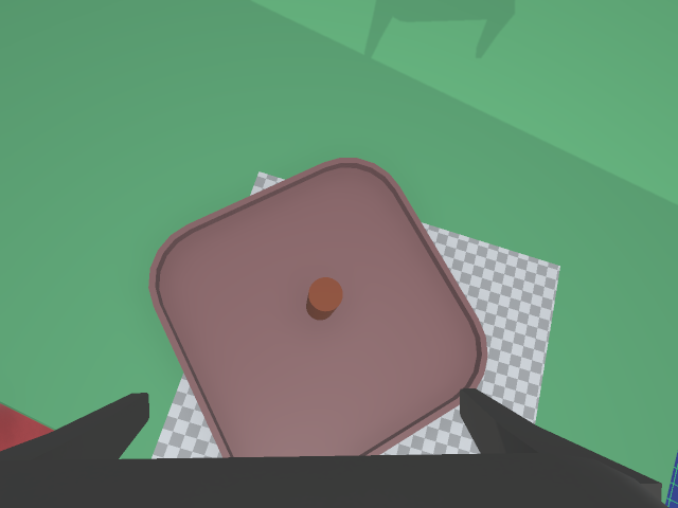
What's the range from the camera to the cylinder near (x=323, y=297) (millimeters)? No need to be exact. Answer: 345
What distance is there between pixel (x=74, y=183) and the tray near (x=300, y=360) (millimeters)? No need to be exact. Answer: 291
From where this photo was taken, how far away is the tray near (x=300, y=360) (millimeters)? No need to be exact. Answer: 412
What's the camera's distance to pixel (x=621, y=230) (millimeters)? No need to be exact. Answer: 484
At what distance from the camera does pixel (x=516, y=283) appear (millimeters)? No need to be exact. Answer: 456
Quick check: how far is pixel (x=621, y=230) from the cylinder near (x=323, y=297) (millimeters)? No need to be exact. Answer: 365
How far off is pixel (x=118, y=88) from whoever took this picture (millimeters)? No need to be exact. Answer: 464
Pixel (x=538, y=207) is how far from the camera (millimeters)? No need to be exact. Answer: 480
